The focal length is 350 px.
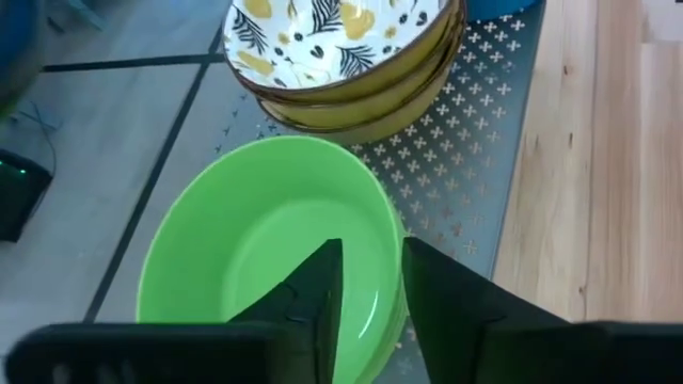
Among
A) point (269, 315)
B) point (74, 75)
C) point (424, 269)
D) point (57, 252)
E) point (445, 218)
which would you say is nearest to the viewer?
point (269, 315)

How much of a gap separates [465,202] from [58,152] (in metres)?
2.75

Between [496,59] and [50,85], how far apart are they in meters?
3.43

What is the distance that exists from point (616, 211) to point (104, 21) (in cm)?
347.9

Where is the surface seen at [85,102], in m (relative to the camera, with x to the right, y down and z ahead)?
(-1.744, -0.625, 2.311)

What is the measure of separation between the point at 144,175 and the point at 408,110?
76.90 inches

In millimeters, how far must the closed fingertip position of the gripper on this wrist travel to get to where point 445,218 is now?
92

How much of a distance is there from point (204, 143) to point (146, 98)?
2.214 ft

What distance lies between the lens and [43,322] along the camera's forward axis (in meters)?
1.67

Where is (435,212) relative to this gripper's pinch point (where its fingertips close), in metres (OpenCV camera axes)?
(0.041, -0.009, 0.083)

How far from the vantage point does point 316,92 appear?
144mm

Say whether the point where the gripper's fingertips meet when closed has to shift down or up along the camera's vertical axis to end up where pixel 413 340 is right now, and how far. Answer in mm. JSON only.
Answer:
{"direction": "down", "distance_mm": 54}

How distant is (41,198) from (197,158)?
1.20 meters

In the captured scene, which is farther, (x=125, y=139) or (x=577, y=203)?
(x=125, y=139)

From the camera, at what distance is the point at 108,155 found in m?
1.98

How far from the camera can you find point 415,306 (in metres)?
0.09

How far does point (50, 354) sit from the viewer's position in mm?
36

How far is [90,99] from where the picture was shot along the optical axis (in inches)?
90.54

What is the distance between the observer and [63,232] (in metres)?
1.87

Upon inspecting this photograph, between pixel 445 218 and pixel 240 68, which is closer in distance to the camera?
pixel 240 68

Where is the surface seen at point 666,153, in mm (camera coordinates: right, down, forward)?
(262, -34, 278)

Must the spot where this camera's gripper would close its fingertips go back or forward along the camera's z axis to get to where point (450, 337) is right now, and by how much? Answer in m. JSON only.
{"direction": "back", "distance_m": 0.038}

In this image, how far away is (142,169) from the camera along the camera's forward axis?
5.983 ft

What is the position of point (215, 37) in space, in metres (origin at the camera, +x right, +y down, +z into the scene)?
(-0.761, -0.930, 2.027)

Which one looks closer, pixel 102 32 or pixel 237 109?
pixel 237 109

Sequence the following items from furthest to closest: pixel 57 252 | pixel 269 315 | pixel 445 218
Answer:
pixel 57 252, pixel 445 218, pixel 269 315

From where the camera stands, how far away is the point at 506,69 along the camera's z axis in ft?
0.68
